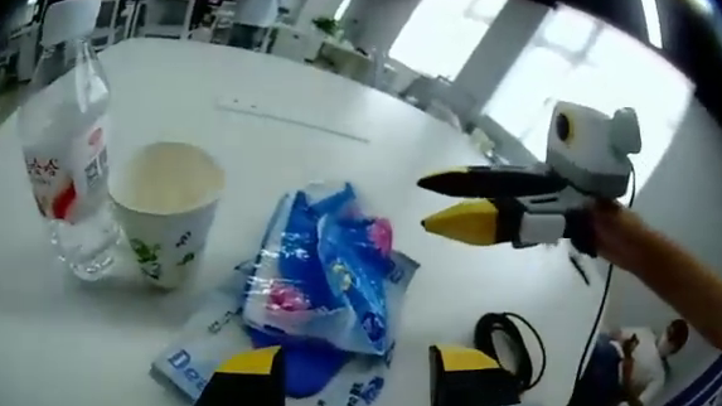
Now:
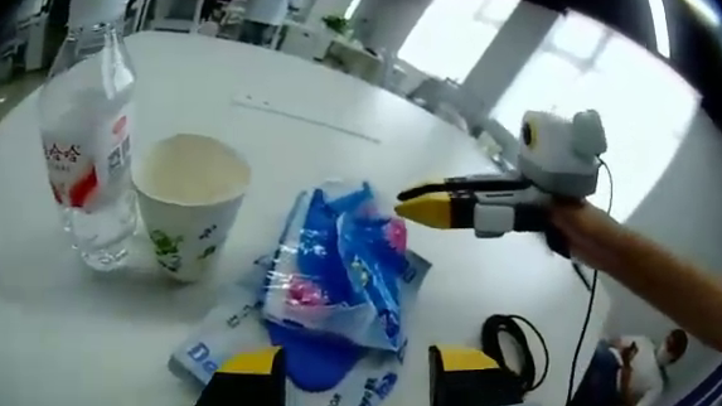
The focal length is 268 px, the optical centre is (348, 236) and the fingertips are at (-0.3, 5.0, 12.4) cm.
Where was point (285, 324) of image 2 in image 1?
[266, 330]
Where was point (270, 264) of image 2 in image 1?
[251, 269]
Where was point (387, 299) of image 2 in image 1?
[372, 301]
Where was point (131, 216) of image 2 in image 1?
[114, 225]
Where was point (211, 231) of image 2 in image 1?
[187, 238]
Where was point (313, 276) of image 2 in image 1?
[295, 280]
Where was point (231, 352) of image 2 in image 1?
[214, 358]
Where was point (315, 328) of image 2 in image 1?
[296, 333]
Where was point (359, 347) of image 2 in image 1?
[342, 352]
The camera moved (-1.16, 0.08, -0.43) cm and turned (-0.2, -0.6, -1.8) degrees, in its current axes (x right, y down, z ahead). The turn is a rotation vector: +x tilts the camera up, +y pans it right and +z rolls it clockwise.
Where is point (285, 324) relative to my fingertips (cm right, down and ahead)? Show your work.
Match in image 1: (266, 330)
Lens distortion: too large to triangulate
Estimated depth ≈ 15.9 cm
Right of the camera ≈ -3.9 cm
Down from the camera ≈ 5.5 cm
From the fingertips = (right, down, depth) - fingertips = (-3.9, 5.5, 15.9) - (-0.3, 5.0, 12.4) = (-3.6, 0.5, 3.5) cm
Between the fingers? no
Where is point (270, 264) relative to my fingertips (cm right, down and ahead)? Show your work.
Match in image 1: (251, 269)
Lens distortion: too large to triangulate
Estimated depth ≈ 18.6 cm
Right of the camera ≈ -5.6 cm
Down from the camera ≈ 2.0 cm
From the fingertips = (right, down, depth) - fingertips = (-5.6, 2.0, 18.6) - (-0.3, 5.0, 12.4) = (-5.3, -3.0, 6.2) cm
Between the fingers? no
